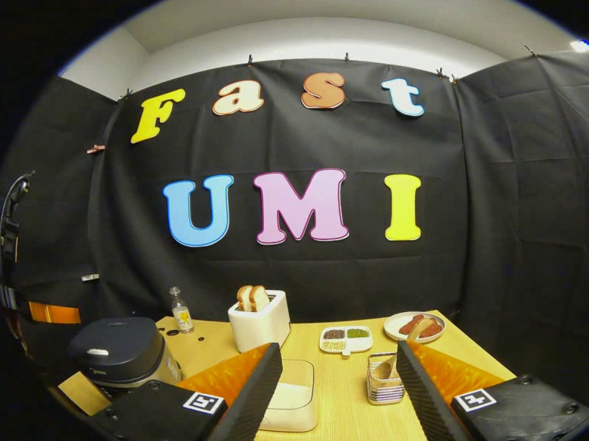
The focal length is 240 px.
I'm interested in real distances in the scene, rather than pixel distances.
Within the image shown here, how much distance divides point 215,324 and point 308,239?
1.771 ft

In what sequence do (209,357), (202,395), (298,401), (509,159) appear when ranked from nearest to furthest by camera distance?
(202,395) < (298,401) < (209,357) < (509,159)

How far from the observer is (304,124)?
932 mm

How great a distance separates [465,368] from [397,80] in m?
1.425

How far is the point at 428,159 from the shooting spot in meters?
0.951

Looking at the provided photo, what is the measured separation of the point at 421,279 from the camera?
902 millimetres

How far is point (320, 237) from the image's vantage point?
35.65 inches

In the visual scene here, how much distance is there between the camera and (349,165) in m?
0.929

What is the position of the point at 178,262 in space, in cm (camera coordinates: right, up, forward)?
(-50.1, -18.6, 89.6)

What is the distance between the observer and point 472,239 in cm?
88.4

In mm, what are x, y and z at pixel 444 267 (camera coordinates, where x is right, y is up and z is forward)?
(692, -240, 910)

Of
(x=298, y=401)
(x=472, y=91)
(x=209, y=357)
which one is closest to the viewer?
(x=298, y=401)

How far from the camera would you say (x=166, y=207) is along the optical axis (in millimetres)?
894

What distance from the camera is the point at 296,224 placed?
906mm

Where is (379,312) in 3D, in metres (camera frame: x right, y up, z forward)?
(0.357, -0.452, 0.891)

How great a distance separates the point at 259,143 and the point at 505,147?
1.174 meters

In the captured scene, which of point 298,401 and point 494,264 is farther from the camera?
point 494,264

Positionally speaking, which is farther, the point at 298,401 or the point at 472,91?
the point at 472,91

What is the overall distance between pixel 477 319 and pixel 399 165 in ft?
3.087

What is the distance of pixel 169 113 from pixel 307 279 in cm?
106.2

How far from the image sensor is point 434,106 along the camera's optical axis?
1.000m

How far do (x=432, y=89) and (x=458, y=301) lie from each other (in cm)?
140.1

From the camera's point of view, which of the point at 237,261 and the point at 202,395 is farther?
the point at 237,261
